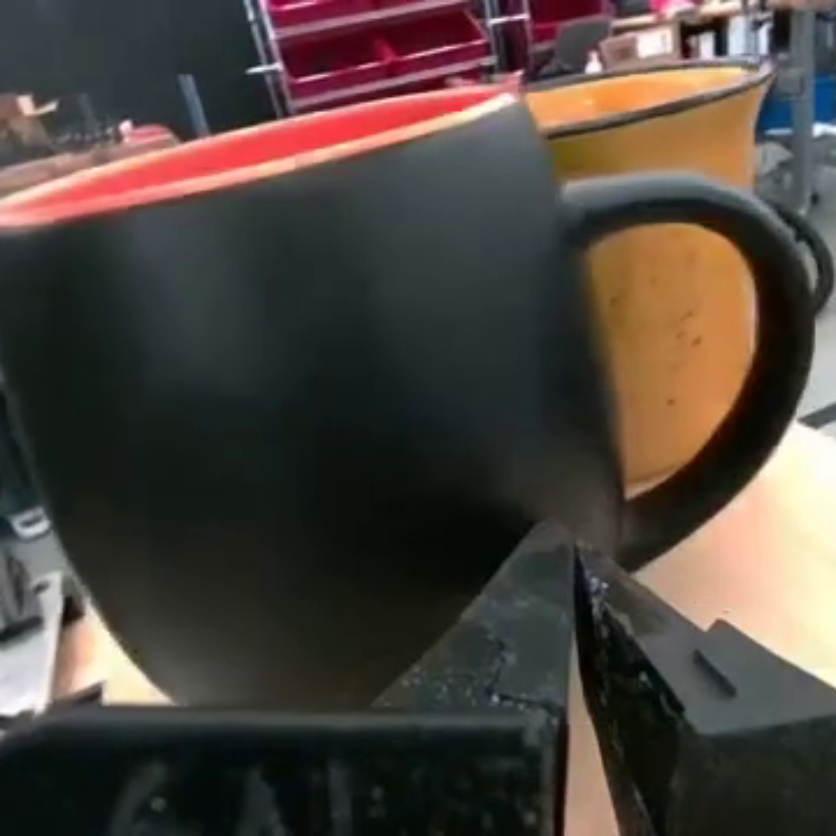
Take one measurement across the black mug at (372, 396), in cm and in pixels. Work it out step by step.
Real size ≈ 12.7 cm
Edges: (42, 487), (804, 279)
Size in the image = √((804 − 42)² + (487 − 279)²) = 790 px
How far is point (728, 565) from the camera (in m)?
0.168
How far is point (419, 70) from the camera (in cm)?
385.5
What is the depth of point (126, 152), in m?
2.110
